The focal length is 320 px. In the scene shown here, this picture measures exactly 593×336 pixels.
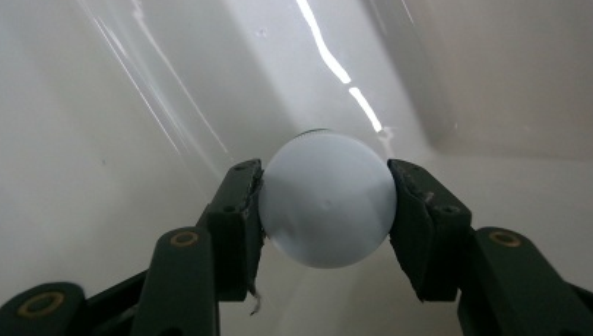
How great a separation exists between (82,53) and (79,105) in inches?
1.09

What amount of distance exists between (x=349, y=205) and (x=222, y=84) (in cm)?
11.7

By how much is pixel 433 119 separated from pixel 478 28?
52 mm

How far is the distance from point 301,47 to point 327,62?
1.6cm

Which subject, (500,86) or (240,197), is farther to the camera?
(500,86)

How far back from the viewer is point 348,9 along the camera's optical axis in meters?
0.17

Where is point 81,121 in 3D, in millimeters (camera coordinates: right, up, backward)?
(-111, 24, -164)

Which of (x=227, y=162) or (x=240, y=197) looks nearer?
(x=240, y=197)

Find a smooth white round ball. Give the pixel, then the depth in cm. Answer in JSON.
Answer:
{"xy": [327, 202], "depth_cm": 9.1}

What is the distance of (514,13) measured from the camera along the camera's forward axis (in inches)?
6.39

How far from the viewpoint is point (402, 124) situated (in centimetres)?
18.2

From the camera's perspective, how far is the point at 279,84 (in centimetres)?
17.7

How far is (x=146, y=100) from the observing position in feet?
0.58

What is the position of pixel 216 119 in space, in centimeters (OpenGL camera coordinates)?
(-4.5, 2.8, -17.9)

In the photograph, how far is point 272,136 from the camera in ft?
0.60

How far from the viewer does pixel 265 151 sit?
0.18 m

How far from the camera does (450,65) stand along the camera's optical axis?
0.18 m
